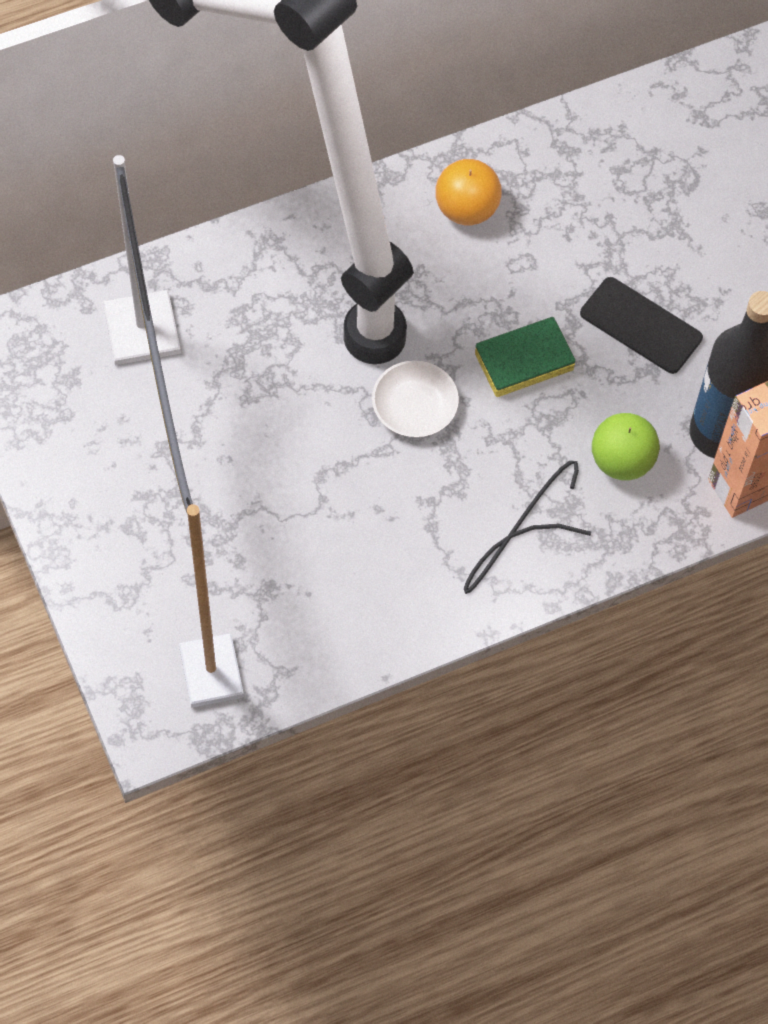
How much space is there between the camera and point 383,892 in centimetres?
349.6

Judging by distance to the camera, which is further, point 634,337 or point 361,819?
point 361,819

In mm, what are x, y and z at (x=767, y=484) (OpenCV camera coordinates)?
(442, -32, 2770)

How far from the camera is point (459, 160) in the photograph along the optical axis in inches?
115.86

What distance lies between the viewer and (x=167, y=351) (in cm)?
287.5

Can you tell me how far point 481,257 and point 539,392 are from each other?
0.653ft

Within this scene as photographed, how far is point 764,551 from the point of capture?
374.5 centimetres

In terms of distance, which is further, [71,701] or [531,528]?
[71,701]

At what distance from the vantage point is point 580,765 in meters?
3.587

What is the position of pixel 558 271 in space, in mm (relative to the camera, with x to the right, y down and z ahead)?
(214, -295, 2951)

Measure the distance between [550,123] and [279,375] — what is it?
49.8cm

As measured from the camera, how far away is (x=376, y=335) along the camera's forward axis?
112.34 inches

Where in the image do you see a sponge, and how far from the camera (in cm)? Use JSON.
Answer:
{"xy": [524, 356], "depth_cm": 287.1}

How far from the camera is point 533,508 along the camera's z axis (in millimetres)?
2811

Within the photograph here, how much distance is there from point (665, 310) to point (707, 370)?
215 millimetres

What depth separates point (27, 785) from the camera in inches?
139.89

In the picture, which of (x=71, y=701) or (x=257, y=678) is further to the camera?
(x=71, y=701)

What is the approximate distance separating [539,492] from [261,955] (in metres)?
0.984
